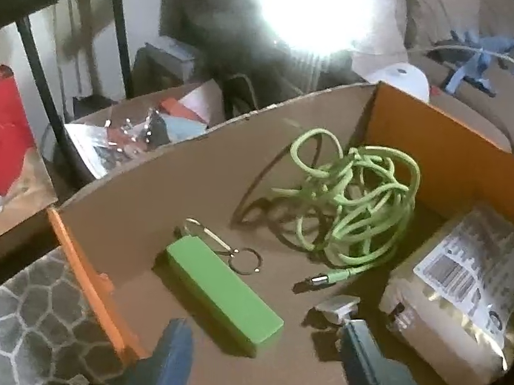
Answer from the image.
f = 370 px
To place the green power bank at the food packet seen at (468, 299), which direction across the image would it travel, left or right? Right
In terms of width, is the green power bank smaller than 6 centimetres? Yes
